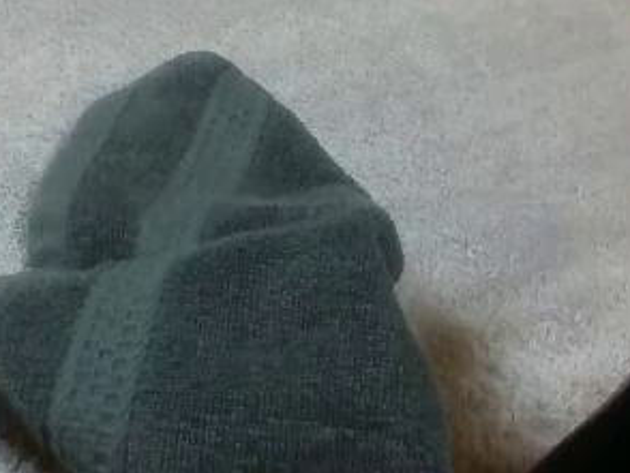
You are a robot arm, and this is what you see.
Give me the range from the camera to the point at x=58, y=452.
40.0 cm.
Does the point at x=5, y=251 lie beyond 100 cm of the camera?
No.
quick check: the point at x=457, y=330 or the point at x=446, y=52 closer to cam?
The point at x=457, y=330.
